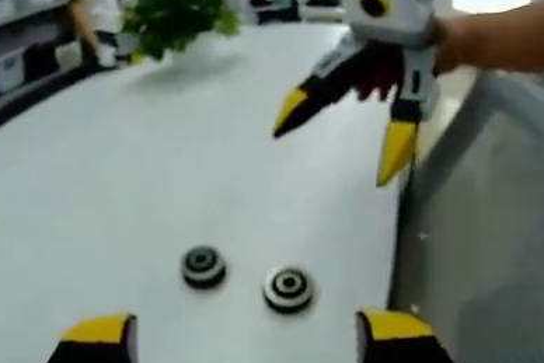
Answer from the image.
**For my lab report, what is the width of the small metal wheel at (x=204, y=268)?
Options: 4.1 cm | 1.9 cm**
4.1 cm

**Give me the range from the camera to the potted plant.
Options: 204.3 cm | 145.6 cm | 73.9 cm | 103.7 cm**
73.9 cm

